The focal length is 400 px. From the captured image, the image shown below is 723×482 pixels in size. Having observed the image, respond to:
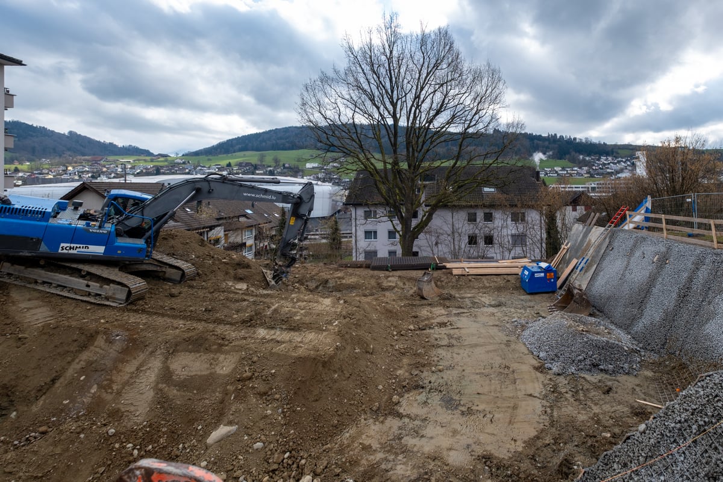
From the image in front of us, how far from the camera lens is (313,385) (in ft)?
20.7

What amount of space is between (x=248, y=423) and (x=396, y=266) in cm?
1105

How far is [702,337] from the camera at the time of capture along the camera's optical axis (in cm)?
738

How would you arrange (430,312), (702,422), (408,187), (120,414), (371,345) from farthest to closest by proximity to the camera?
(408,187), (430,312), (371,345), (120,414), (702,422)

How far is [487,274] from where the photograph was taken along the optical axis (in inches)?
603

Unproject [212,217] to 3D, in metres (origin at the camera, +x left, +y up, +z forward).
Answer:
(10.50, 1.68, 28.27)

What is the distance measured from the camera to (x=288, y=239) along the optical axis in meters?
11.1

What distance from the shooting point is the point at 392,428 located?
5.91 meters

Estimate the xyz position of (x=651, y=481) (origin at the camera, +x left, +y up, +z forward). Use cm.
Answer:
(-285, -236, 393)

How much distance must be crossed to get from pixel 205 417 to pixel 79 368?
8.26 ft

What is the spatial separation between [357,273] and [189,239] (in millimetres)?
6040

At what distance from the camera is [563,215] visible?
1024 inches

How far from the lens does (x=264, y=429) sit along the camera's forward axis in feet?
18.2

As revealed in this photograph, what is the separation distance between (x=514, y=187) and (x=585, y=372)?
27028mm

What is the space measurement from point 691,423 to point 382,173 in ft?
69.3

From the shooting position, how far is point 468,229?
2977cm

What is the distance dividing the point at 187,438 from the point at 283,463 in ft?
4.72

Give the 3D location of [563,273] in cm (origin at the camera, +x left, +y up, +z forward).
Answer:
(-743, -119, 1474)

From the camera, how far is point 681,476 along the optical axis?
377 cm

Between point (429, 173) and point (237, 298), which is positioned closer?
point (237, 298)

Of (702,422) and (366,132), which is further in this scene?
(366,132)

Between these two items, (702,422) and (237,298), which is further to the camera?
(237,298)

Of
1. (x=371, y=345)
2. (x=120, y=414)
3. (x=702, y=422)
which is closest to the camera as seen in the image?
(x=702, y=422)
